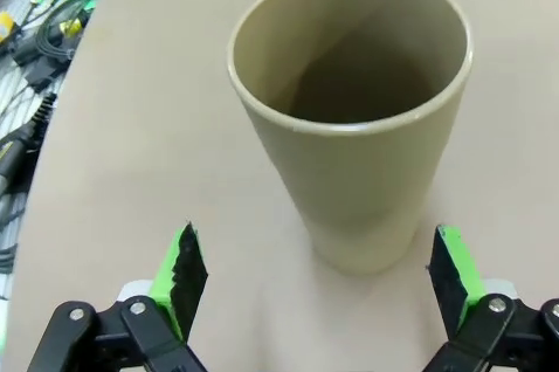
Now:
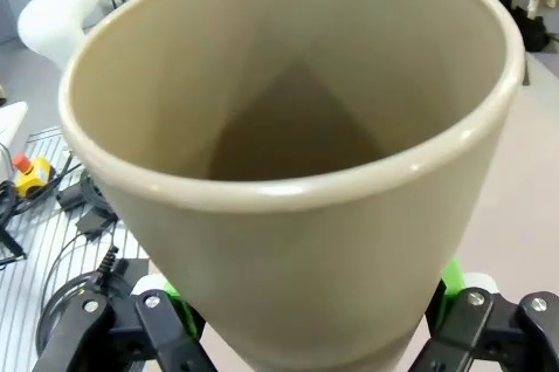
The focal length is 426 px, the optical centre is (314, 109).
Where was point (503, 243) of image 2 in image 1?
[498, 87]
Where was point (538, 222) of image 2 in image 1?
[548, 69]
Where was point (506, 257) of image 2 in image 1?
[502, 105]
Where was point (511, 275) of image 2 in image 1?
[506, 129]
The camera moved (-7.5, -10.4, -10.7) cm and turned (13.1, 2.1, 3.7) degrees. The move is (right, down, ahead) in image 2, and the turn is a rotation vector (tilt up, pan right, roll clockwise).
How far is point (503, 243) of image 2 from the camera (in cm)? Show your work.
Match in image 1: (498, 87)
Lens distortion: too large to triangulate
Estimated depth ~ 42.9 cm
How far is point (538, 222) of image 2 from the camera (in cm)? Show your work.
Match in image 1: (548, 69)
Lens distortion: too large to triangulate
Estimated depth ~ 43.8 cm
